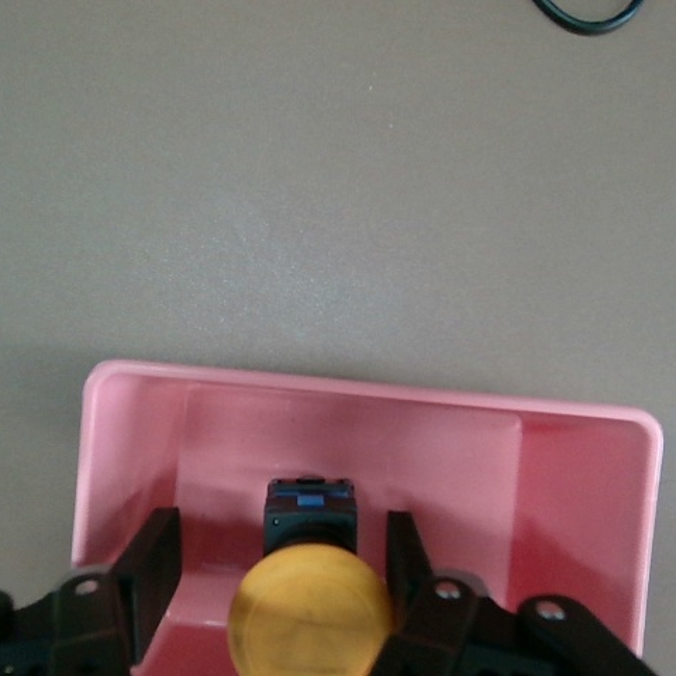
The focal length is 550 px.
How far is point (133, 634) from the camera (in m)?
0.12
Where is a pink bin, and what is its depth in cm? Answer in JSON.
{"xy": [531, 493], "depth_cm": 19.4}
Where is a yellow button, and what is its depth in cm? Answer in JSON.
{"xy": [311, 609], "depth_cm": 12.2}
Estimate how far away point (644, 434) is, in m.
0.14
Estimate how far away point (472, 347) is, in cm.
20.5
